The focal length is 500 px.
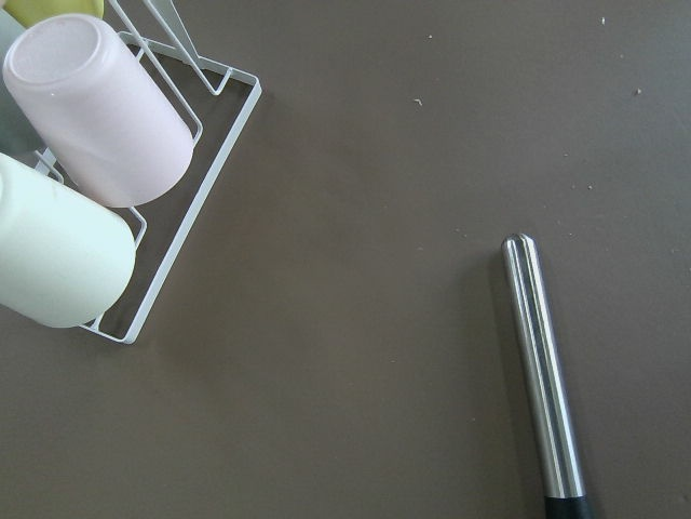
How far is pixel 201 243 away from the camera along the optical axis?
380 mm

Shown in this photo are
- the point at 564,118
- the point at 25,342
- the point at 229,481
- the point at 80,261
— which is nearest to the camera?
the point at 80,261

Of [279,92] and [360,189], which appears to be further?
[279,92]

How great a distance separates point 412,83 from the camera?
0.413 metres

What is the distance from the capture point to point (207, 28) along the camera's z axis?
433 mm

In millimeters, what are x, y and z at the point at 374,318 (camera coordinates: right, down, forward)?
(20, 40, 361)

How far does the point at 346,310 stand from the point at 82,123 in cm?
20.3

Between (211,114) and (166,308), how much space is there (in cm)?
16.1

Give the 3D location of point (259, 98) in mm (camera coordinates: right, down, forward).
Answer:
(-71, -134, 413)

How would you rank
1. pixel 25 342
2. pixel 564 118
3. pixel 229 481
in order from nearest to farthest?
pixel 229 481, pixel 25 342, pixel 564 118

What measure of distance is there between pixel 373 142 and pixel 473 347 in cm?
17.6

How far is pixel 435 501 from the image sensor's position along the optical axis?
327mm

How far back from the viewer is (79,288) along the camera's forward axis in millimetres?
258

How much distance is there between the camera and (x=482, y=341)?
0.354 meters

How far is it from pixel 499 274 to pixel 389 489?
16.8cm

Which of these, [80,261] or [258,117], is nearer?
[80,261]

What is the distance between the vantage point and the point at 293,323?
36.2cm

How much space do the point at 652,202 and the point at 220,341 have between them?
337 mm

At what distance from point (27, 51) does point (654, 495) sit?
442 millimetres

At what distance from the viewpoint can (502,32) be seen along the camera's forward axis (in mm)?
423

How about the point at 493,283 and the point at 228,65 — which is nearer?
the point at 493,283

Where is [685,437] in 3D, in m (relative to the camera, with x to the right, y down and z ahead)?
(0.226, 0.116, 0.332)

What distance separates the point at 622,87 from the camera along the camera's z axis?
406mm
